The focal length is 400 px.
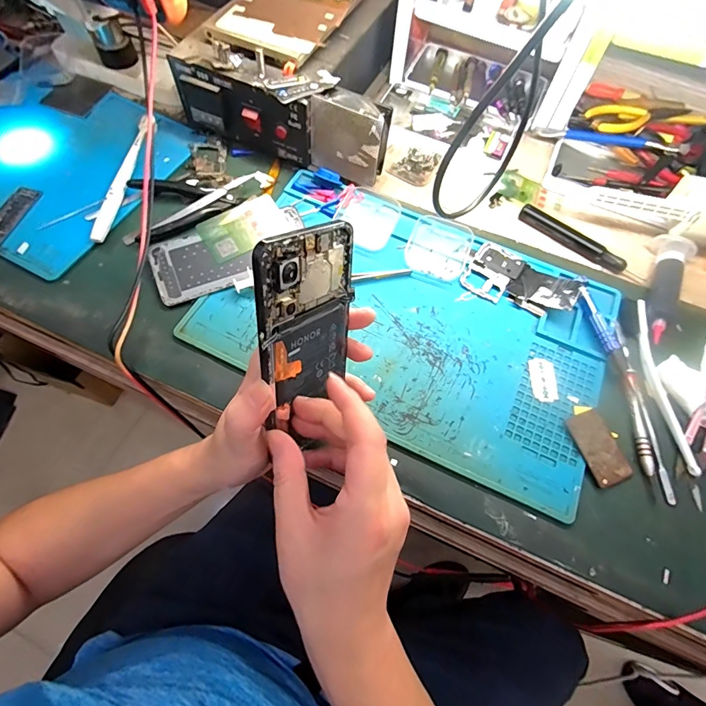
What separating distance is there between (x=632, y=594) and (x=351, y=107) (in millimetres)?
487

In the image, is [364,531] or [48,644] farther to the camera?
[48,644]

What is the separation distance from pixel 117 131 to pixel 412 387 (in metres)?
0.460

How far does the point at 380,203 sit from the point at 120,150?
30.7 cm

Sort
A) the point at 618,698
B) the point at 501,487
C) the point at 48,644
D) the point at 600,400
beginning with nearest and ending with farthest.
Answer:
the point at 501,487 → the point at 600,400 → the point at 48,644 → the point at 618,698

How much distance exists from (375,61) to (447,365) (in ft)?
1.422

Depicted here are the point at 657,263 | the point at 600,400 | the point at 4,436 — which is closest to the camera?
the point at 600,400

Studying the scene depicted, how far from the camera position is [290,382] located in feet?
0.836

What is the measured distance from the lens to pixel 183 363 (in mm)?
365

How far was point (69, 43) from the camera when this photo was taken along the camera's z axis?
1.699ft

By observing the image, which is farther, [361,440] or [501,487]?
[501,487]

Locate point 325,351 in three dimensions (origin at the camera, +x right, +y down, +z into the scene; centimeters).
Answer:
(-1.8, -0.1, 27.3)

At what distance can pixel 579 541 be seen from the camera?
0.315 meters

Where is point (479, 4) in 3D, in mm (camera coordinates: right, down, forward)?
(149, -411, 472)

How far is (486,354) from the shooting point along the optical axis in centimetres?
38.3

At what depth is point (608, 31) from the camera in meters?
0.425

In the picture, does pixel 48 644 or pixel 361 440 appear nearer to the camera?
pixel 361 440

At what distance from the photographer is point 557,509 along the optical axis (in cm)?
32.2

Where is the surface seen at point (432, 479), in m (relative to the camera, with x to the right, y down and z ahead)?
(0.066, 0.105, 0.331)

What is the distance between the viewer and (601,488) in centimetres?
33.3

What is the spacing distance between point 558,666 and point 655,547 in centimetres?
33.8

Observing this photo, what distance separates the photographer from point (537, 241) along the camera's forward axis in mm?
449

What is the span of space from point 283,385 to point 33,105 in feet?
1.802
